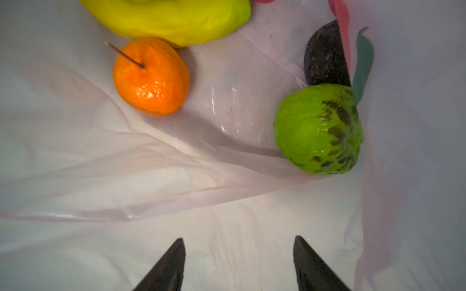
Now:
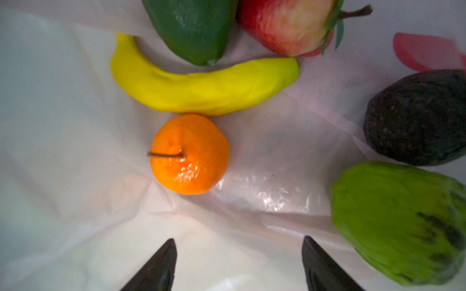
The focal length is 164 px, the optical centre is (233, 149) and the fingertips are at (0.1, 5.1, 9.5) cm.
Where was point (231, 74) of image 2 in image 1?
[190, 1]
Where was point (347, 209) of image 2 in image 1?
[282, 119]
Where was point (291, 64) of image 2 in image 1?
[243, 1]
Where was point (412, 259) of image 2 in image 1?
[317, 137]
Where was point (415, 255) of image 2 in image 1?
[318, 132]
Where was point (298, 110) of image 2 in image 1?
[252, 52]
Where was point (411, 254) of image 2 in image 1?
[316, 132]
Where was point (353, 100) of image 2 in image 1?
[297, 46]
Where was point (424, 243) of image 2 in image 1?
[324, 120]
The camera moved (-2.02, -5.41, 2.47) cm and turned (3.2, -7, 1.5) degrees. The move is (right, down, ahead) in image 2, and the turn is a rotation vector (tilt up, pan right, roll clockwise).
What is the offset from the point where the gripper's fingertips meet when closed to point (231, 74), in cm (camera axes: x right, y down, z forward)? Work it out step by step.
In image 1: (190, 1)
Lens distortion: small, but non-square pixels can throw off triangulation
Depth by eye: about 11.9 cm
Right of the camera: about -0.2 cm
Down from the camera: about -5.1 cm
Offset = (right, down, depth) - fingertips = (-0.2, -5.1, 11.9) - (0.1, 5.1, 9.5) = (-0.3, -10.2, 2.4) cm
Would closing now pinch that exact spot? no
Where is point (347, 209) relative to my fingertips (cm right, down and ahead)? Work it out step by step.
In image 1: (282, 119)
Lens distortion: small, but non-square pixels can throw off triangulation
Depth by eye: about 11.6 cm
Right of the camera: about 8.1 cm
Down from the camera: about 4.0 cm
Offset = (right, down, depth) - fingertips = (8.1, 4.0, 11.6) - (0.1, 5.1, 9.5) = (8.0, -1.1, 2.1) cm
Would closing now pinch that exact spot? no
